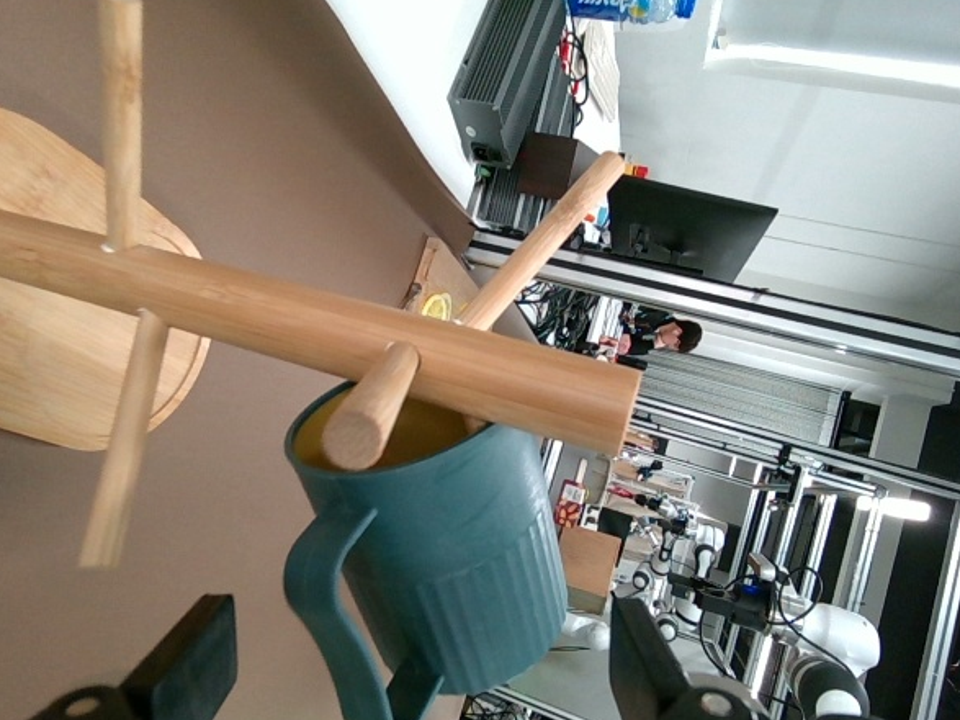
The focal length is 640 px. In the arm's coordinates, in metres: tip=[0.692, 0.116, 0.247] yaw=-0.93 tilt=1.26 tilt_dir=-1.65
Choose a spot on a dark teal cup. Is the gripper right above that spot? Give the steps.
Dark teal cup: pixel (440, 542)
Where the gripper would land: (338, 574)
Gap right in the image ≈ 0.024 m
Gap up in the image ≈ -0.008 m, ignoring height (the point only appears above the landing spot because of the viewpoint)
Image right, in the arm's axes = (cos(yaw), sin(yaw)) = (cos(-0.93), sin(-0.93)) = (0.598, -0.802)
Image up, in the arm's axes = (-sin(yaw), cos(yaw)) = (0.802, 0.598)
Move = gap right × image right + gap up × image up = 0.024 × (0.598, -0.802) + (-0.008) × (0.802, 0.598) = (0.008, -0.024) m
Goal = tip + move = (0.692, 0.116) + (0.008, -0.024) = (0.700, 0.092) m
Distance to move = √(0.008² + (-0.024)²) = 0.025 m
Lined up (within 0.02 m)? 0.025 ≥ 0.02, so no
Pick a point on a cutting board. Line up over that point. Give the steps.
Cutting board: pixel (30, 360)
Where the gripper would land: (338, 574)
Gap right in the image ≈ 0.062 m, ignoring height (the point only appears left of the landing spot because of the viewpoint)
Gap up in the image ≈ -0.049 m, ignoring height (the point only appears above the landing spot because of the viewpoint)
Image right, in the arm's axes = (cos(yaw), sin(yaw)) = (cos(-0.93), sin(-0.93)) = (0.598, -0.802)
Image up, in the arm's axes = (-sin(yaw), cos(yaw)) = (0.802, 0.598)
Move = gap right × image right + gap up × image up = 0.062 × (0.598, -0.802) + (-0.049) × (0.802, 0.598) = (-0.002, -0.079) m
Goal = tip + move = (0.692, 0.116) + (-0.002, -0.079) = (0.690, 0.037) m
Distance to move = √((-0.002)² + (-0.079)²) = 0.079 m
Lined up to begin with (within 0.02 m)? 0.079 ≥ 0.02, so no
